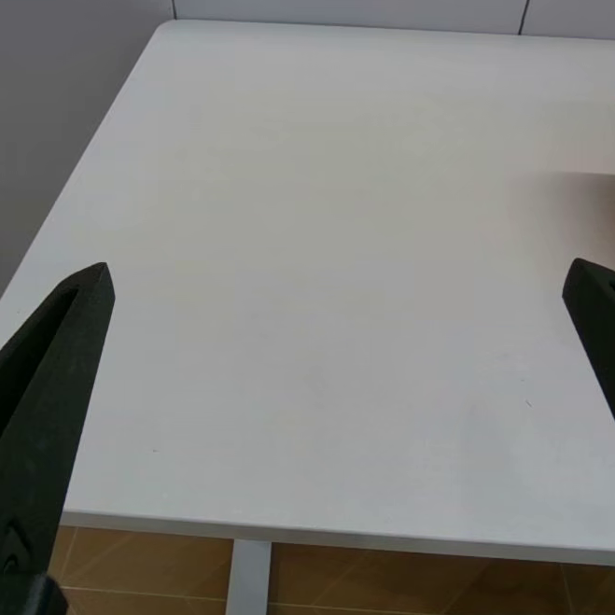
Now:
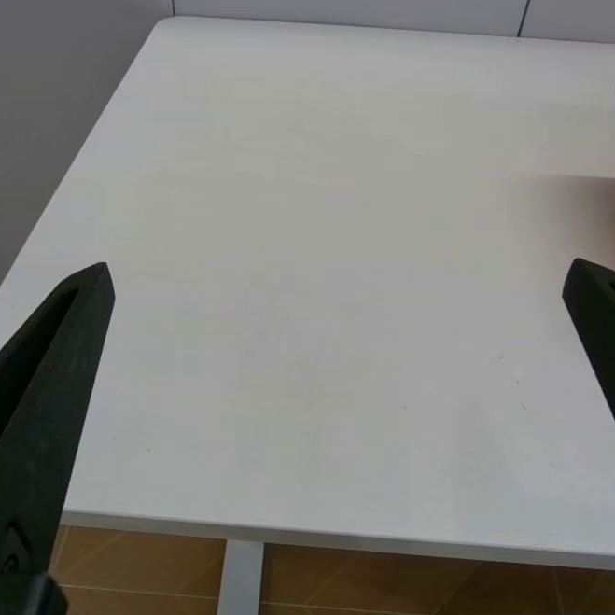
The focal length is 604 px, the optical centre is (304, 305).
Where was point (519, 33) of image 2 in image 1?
[520, 31]
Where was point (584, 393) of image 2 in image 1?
[588, 390]
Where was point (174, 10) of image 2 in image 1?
[175, 13]
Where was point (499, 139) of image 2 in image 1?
[501, 137]
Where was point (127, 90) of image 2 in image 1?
[129, 93]
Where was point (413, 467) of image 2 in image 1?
[418, 465]
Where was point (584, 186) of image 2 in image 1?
[587, 183]
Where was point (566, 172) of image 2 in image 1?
[568, 169]
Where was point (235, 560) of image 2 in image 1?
[242, 560]
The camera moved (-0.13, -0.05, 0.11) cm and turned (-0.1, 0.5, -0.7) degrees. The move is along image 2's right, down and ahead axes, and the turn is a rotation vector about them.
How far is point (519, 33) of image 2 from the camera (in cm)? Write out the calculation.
Match in image 1: (520, 31)
Lens distortion: small
Corrected for the turn = (520, 31) rotated by (0.1, -0.5, 0.7) degrees = (518, 33)
Disparity in x = 518 - 519 = -1 px, too small to triangulate
Depth: about 68.5 cm
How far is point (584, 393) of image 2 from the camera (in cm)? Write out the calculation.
Match in image 1: (588, 390)
Lens distortion: small
Corrected for the turn = (588, 390) rotated by (0.1, -0.5, 0.7) degrees = (580, 392)
Disparity in x = 580 - 584 = -4 px, too small to triangulate
Depth: about 34.7 cm
